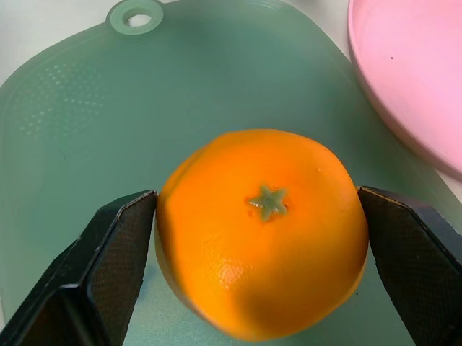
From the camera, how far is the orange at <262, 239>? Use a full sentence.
Seen from the camera, the orange at <262, 239> lies at a depth of 7.6 cm.
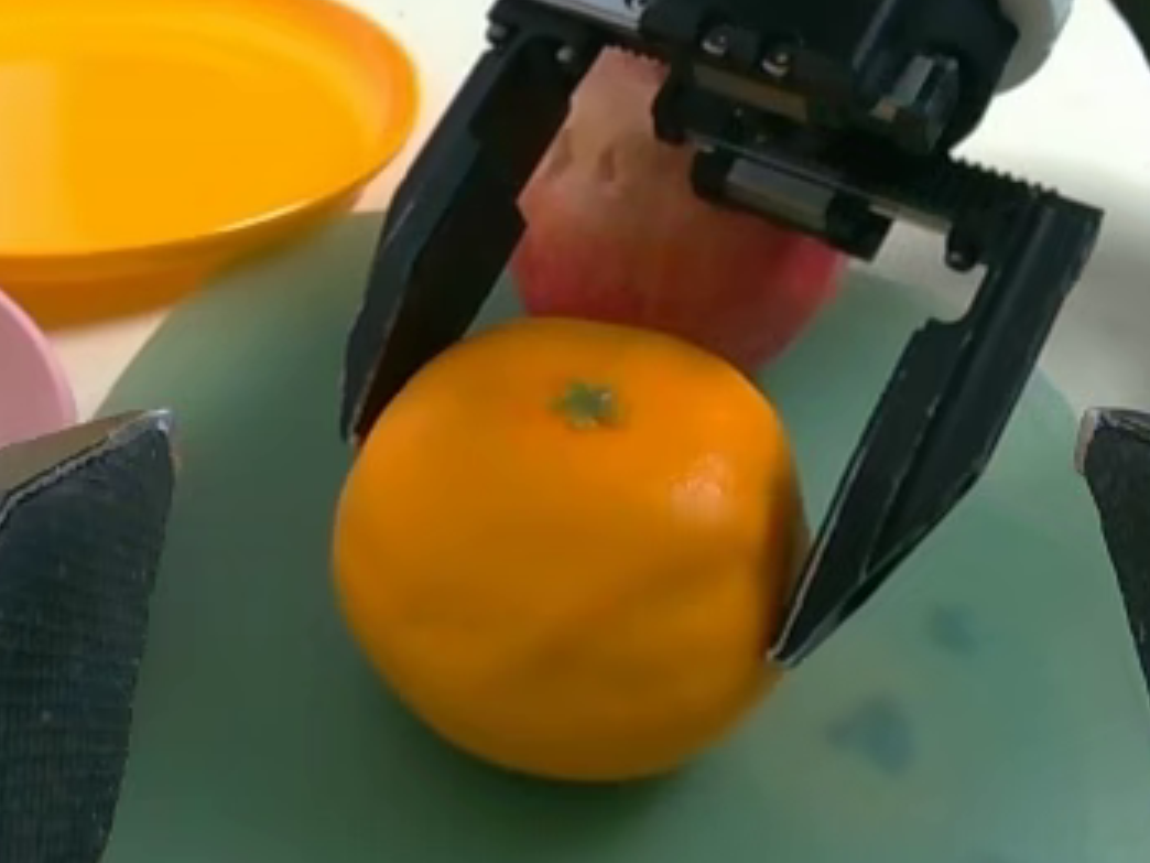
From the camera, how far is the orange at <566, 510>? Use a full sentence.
Seen from the camera, the orange at <566, 510> lies at a depth of 18.0 cm.
